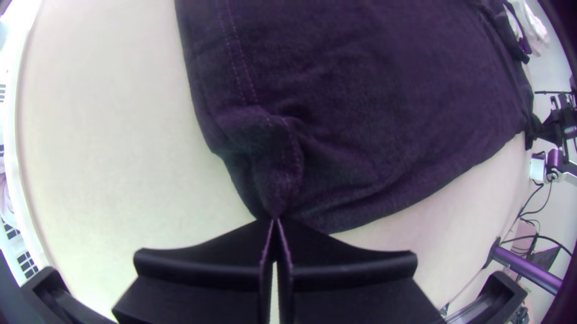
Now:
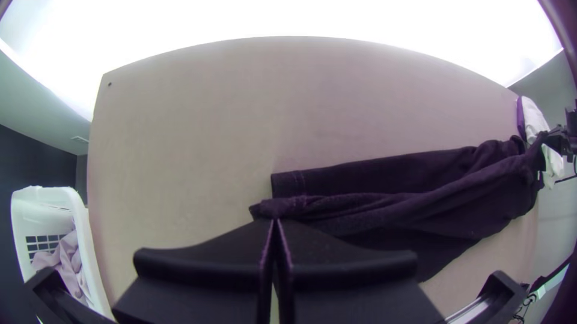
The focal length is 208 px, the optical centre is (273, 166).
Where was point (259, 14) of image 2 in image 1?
out of view
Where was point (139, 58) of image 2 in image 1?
out of view
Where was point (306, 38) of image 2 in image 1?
out of view
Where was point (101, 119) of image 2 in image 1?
out of view
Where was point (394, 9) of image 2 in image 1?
out of view
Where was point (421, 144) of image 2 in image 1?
out of view
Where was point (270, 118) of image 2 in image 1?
out of view
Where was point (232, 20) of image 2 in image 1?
out of view
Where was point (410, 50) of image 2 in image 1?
out of view
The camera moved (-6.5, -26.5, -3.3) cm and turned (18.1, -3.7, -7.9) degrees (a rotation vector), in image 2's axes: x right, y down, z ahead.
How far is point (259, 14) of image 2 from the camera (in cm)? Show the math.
In image 1: out of view, so can't triangulate
Depth by eye ≈ 26.6 cm
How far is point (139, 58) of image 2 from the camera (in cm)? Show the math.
In image 1: out of view, so can't triangulate
Depth by eye ≈ 21.1 cm
